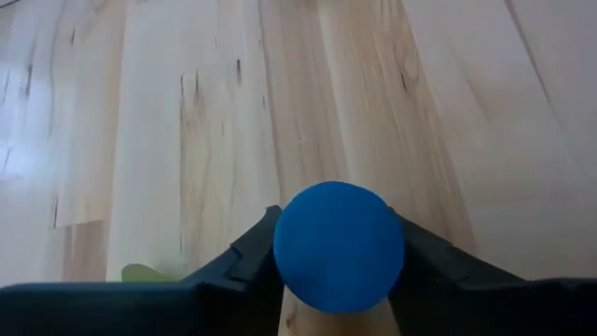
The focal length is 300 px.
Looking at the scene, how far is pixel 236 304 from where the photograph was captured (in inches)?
1.94

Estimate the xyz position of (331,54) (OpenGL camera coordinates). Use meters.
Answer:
(0.016, 0.061, -0.157)

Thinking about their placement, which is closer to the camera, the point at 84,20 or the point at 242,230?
the point at 242,230

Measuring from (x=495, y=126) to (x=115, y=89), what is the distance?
8.37 inches

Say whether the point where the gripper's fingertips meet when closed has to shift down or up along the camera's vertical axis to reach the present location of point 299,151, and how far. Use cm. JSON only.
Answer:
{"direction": "up", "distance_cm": 2.8}

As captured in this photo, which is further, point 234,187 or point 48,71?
point 48,71

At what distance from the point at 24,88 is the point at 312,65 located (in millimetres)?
209

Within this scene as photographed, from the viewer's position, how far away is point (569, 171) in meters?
0.116

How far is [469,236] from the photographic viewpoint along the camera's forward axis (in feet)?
0.389

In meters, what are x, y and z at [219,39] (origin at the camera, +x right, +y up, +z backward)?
(-0.049, 0.078, -0.179)

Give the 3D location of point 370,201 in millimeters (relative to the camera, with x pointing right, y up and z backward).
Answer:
(18, -8, -77)

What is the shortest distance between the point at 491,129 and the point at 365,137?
53 mm

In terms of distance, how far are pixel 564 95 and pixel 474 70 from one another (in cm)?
3.6

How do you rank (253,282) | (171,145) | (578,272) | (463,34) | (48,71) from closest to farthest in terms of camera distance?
(253,282) < (578,272) < (463,34) < (171,145) < (48,71)

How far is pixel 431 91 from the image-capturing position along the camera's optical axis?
13.9 centimetres

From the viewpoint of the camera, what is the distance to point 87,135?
0.184 meters

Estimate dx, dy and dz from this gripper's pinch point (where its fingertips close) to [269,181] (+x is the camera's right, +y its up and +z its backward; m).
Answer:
(-0.026, 0.014, -0.037)

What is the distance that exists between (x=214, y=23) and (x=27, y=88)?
145 millimetres

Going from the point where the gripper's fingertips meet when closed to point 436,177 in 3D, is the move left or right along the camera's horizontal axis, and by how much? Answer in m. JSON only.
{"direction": "right", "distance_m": 0.047}

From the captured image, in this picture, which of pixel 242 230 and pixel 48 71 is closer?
pixel 242 230

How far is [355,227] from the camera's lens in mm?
75

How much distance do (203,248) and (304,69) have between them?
104 millimetres

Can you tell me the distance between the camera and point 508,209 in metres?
0.118

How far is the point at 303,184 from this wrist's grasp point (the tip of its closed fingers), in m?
0.036

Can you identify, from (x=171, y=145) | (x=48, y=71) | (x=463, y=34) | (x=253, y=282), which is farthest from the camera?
(x=48, y=71)

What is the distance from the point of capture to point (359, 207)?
7.6 cm

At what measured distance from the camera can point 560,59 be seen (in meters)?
0.128
